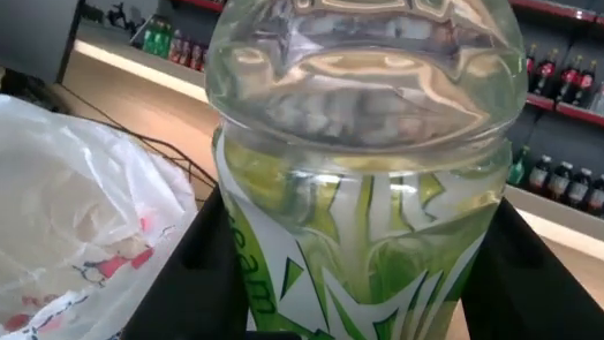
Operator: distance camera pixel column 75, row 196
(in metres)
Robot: approximately 0.409 metres
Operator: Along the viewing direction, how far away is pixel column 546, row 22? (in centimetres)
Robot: approximately 163.4 centimetres
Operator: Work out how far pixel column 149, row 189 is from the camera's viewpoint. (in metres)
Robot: approximately 0.392 metres
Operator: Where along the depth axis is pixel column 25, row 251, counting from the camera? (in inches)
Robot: approximately 15.2 inches
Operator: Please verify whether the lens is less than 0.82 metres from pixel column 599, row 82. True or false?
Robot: false
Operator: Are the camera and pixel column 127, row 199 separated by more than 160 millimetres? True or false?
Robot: true
